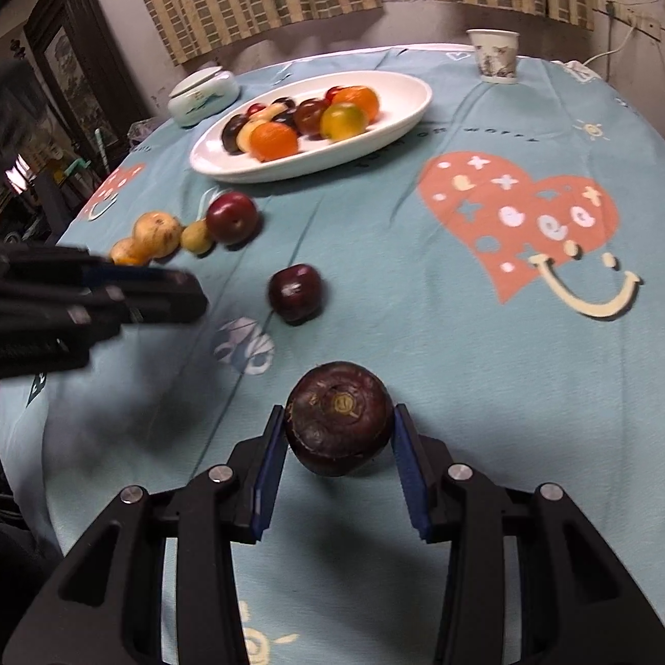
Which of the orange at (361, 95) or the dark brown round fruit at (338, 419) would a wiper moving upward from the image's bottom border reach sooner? the dark brown round fruit
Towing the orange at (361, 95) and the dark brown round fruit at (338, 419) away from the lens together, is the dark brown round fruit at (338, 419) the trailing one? yes
